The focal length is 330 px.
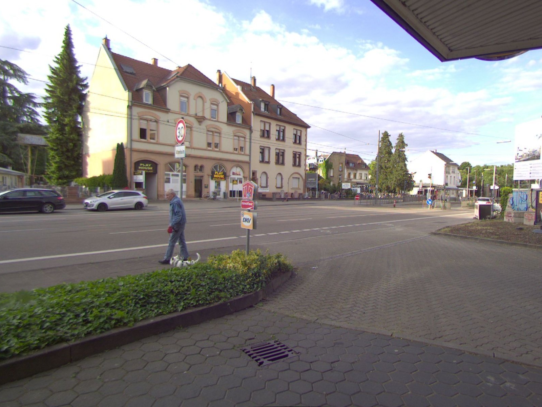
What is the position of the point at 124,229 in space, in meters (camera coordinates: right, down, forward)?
(-5.56, 0.95, 13.13)

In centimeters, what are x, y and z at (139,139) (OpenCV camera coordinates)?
(-1309, -612, 3432)

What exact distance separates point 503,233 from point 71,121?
43927mm

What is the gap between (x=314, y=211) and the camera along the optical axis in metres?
25.1

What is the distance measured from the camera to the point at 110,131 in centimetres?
3561

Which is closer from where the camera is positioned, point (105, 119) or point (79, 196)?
point (79, 196)

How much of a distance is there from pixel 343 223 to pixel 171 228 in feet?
37.3

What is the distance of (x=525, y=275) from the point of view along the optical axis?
6.14m

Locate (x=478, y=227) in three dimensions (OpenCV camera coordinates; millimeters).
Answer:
(8263, 932, 12785)

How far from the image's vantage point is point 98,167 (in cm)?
3817

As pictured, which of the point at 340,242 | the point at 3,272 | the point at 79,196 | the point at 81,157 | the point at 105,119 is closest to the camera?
the point at 3,272

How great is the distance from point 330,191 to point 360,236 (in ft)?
170

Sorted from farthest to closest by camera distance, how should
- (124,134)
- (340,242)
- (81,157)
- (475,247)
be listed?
(81,157)
(124,134)
(340,242)
(475,247)

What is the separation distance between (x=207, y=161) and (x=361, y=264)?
34589mm

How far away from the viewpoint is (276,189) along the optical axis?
1936 inches

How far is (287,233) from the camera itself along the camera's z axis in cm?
1339

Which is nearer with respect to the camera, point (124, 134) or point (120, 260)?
point (120, 260)

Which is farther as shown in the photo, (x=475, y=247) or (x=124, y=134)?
(x=124, y=134)

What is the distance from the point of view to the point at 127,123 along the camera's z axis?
33433 mm

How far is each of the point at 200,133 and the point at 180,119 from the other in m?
32.1

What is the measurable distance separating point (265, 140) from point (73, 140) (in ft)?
77.7

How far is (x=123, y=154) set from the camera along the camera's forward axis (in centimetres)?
3347

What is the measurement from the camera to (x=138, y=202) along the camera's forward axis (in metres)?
26.8
